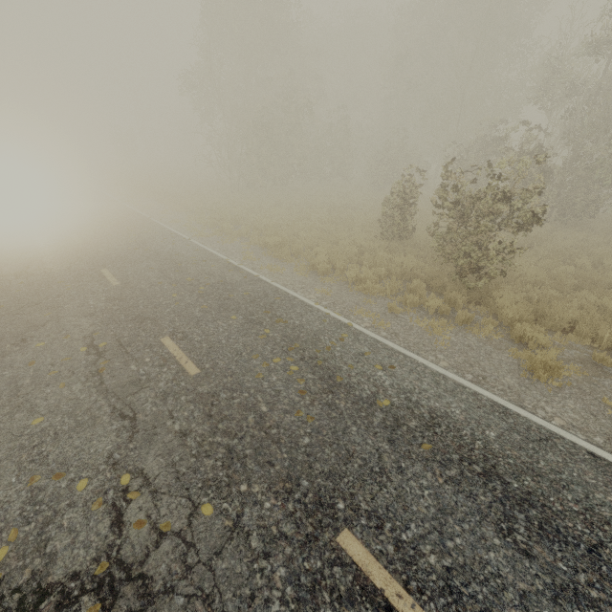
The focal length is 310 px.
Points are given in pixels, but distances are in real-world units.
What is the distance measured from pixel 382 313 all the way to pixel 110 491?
6622mm

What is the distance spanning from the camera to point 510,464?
4195mm

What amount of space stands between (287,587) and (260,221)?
1456 centimetres

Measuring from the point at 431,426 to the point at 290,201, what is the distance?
19.0 m

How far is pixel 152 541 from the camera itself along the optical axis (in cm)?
329

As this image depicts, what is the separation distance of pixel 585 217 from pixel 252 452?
65.0 ft

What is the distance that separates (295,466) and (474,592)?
2.18 meters

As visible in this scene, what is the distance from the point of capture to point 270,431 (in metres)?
4.51

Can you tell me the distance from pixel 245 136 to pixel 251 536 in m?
22.8

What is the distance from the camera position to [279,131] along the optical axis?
76.0 ft

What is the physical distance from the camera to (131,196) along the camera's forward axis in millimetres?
21578

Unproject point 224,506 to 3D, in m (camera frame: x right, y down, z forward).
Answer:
(-0.96, 2.36, 3.61)

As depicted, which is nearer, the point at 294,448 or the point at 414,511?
the point at 414,511

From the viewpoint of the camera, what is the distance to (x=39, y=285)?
8.66 metres

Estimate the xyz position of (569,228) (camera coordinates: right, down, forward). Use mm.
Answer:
(13331, -3944, 15484)

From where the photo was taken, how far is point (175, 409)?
484 centimetres

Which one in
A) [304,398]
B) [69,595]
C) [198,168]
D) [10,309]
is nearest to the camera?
[69,595]

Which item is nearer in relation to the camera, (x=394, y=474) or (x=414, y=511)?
(x=414, y=511)

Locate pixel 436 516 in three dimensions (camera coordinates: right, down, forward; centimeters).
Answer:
(151, 245, 355)

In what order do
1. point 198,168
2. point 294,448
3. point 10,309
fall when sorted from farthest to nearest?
1. point 198,168
2. point 10,309
3. point 294,448

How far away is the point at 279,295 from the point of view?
859cm

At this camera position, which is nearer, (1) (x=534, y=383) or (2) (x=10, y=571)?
(2) (x=10, y=571)

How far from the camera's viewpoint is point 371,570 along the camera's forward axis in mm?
3090
